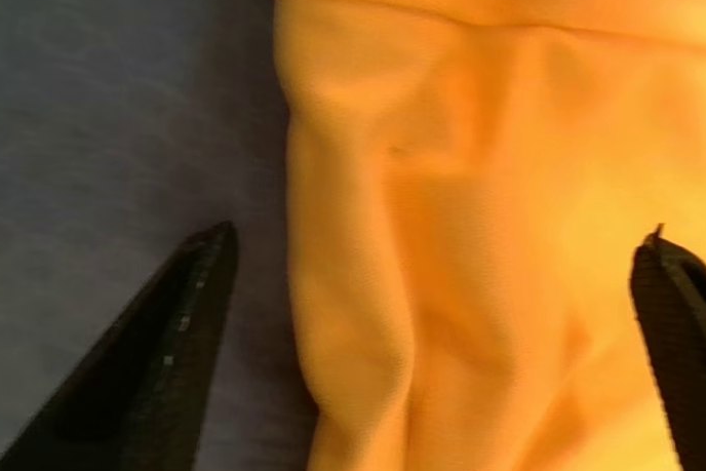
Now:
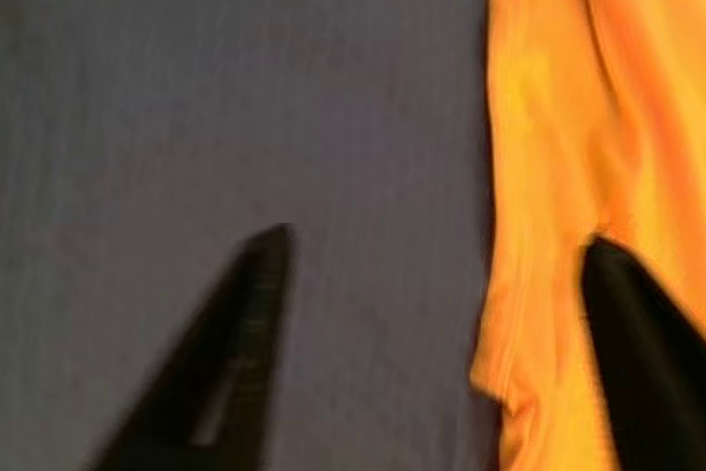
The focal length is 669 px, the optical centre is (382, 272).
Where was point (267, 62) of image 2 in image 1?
out of view
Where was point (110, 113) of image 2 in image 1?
out of view
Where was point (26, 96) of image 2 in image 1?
out of view
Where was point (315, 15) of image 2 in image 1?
out of view
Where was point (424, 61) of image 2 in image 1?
out of view
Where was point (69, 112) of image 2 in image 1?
out of view
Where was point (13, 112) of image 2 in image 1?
out of view
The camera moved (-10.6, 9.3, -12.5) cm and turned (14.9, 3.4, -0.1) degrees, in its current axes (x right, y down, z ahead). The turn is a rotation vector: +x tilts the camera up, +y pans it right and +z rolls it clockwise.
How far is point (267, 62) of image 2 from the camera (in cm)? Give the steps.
In image 1: out of view, so can't triangulate
Depth by eye ≈ 20.3 cm
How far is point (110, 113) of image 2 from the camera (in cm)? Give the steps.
In image 1: out of view, so can't triangulate
Depth by eye ≈ 19.0 cm
